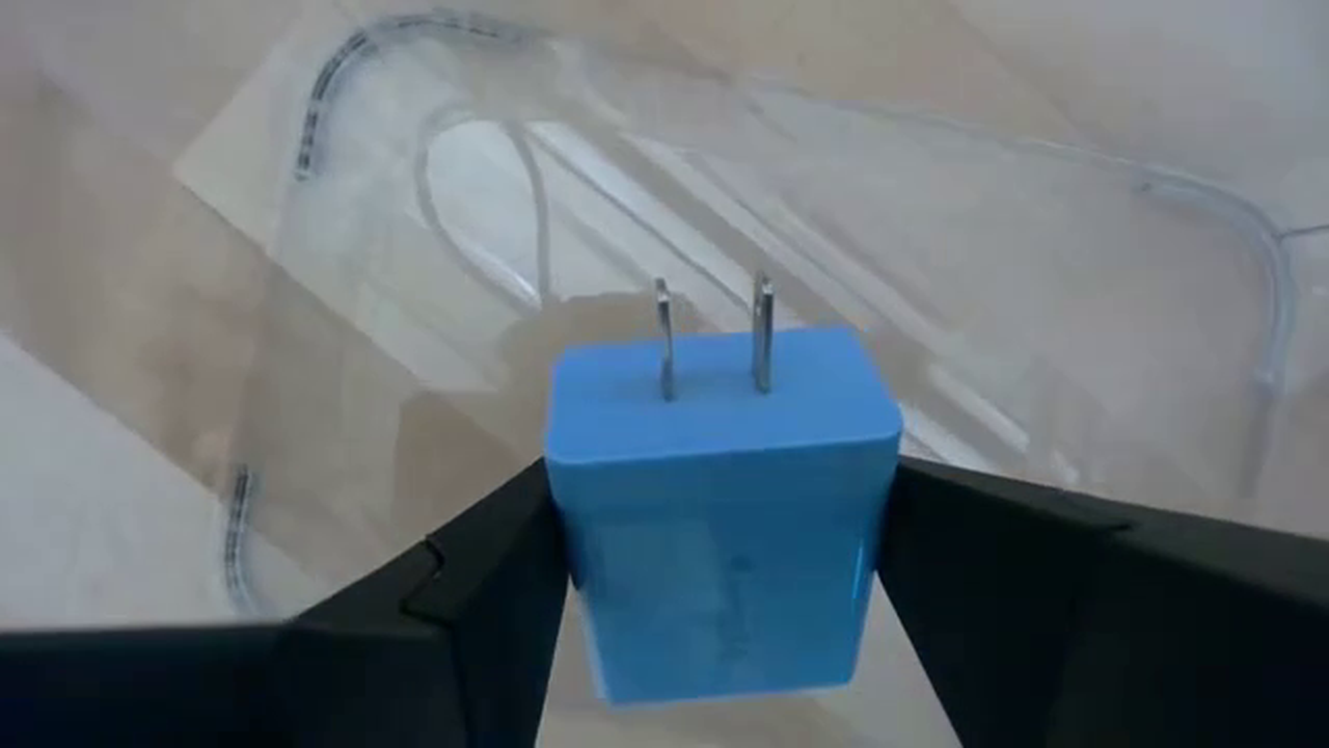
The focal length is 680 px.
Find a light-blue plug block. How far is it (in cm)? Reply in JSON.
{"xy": [717, 485], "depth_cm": 8.3}
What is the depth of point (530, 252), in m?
0.148
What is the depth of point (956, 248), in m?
0.154
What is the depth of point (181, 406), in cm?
14.5
